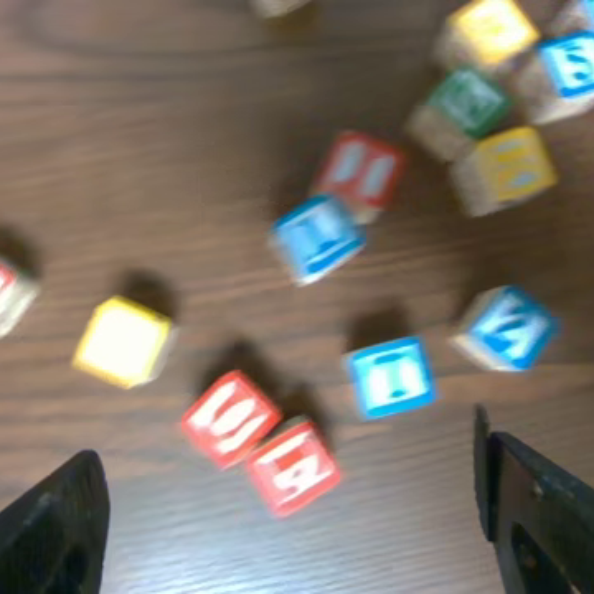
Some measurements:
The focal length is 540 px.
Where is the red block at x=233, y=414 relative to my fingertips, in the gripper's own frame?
2.2 cm left, 7.5 cm down, 12.0 cm forward
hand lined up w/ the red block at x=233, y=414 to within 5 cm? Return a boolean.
False
